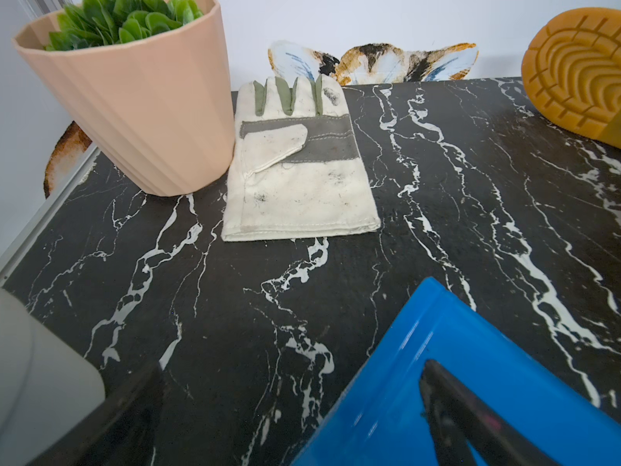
Query: Depth estimate for the pale work glove at (301, 169), please.
Result: Roughly 25.0 cm from the viewpoint.
Query: Not the pixel distance, the real one: how far is the surface at (569, 338) from the pale work glove at (301, 169)?
Result: About 21.7 cm, straight-line.
Query: Estimate how far the surface at (557, 359) lies from the surface at (567, 389) in the physical scene.
Result: roughly 4.4 cm
Query: Work out how far the surface at (201, 61) is from the camera's viewpoint.
Result: Its depth is about 17.1 cm.
Query: At what distance from the camera does the surface at (102, 405) appear?
Result: Estimated at 6.9 cm.
Query: For the surface at (597, 366) and the surface at (567, 389), which is farther from the camera?
Result: The surface at (597, 366), it's more distant.
Query: So how far away from us is the surface at (559, 342) in this picture?
Result: About 16.5 cm from the camera.
Query: Using depth, how far is the surface at (102, 405) from the surface at (201, 61)?
Result: The distance is about 18.6 cm.
